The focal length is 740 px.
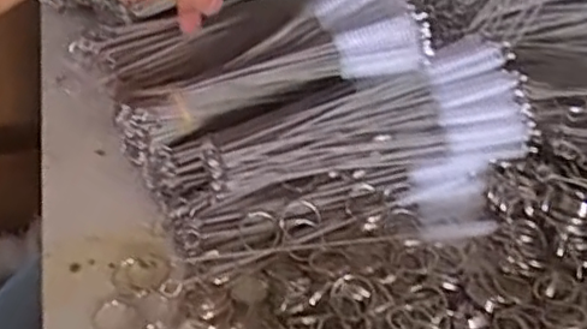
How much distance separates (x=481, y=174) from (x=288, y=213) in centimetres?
13.0

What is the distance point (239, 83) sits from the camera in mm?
496

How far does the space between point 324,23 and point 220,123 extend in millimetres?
98

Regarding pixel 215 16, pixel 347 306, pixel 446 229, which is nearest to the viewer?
pixel 347 306

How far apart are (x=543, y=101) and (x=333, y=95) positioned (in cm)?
15.3

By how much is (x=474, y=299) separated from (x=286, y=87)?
0.596 ft

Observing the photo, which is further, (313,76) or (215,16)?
(215,16)

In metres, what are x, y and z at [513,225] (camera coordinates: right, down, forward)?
(0.137, 0.038, 0.457)

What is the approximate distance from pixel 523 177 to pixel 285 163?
0.157 metres

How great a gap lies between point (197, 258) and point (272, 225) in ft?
0.163

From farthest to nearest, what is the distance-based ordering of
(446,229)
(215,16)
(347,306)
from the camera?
(215,16), (446,229), (347,306)

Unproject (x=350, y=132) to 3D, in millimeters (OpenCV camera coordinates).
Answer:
(36, -20, 465)

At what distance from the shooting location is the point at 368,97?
18.62 inches

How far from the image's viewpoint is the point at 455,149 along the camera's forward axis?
0.471 metres

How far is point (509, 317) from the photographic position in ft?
1.350

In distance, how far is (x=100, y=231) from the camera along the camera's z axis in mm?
459

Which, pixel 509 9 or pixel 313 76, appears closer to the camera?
pixel 313 76

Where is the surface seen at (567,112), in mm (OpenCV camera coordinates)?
(190, -36, 503)

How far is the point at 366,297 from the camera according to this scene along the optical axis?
16.26 inches

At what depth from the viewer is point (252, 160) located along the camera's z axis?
1.516 feet

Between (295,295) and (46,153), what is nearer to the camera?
(295,295)

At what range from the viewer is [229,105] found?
1.601ft

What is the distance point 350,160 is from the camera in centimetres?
46.5
